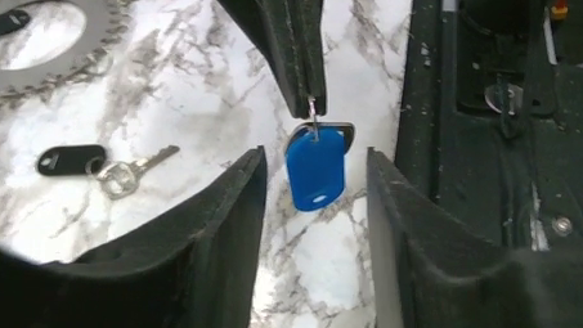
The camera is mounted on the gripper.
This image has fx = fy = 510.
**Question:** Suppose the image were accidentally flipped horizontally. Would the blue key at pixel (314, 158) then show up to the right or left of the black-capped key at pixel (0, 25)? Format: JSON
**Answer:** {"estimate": "left"}

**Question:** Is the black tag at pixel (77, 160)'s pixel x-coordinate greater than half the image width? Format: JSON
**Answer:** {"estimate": "no"}

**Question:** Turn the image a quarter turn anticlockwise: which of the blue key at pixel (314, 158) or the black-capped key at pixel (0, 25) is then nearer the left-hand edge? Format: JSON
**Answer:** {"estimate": "the black-capped key"}

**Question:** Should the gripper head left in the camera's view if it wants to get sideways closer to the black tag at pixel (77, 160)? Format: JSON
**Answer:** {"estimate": "yes"}

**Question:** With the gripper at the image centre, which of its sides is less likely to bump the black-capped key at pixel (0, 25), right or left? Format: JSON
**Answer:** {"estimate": "right"}

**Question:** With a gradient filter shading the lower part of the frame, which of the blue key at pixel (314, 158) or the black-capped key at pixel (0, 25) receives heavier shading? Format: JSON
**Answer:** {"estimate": "the blue key"}

